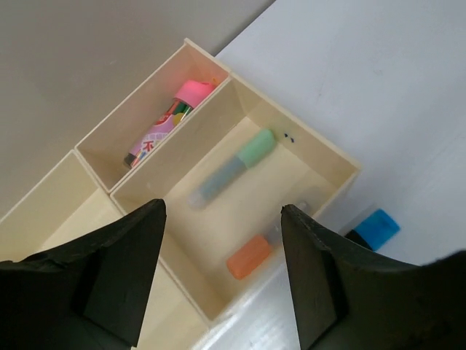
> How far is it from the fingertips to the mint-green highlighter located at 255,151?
16.9 cm
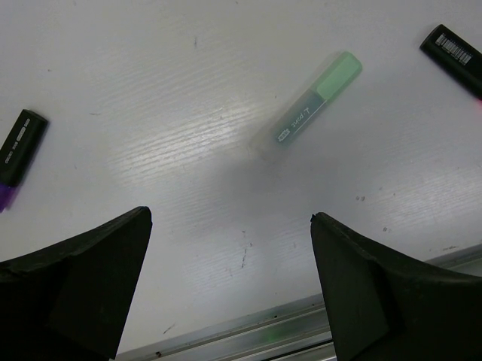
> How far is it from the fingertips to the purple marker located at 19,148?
24.3 cm
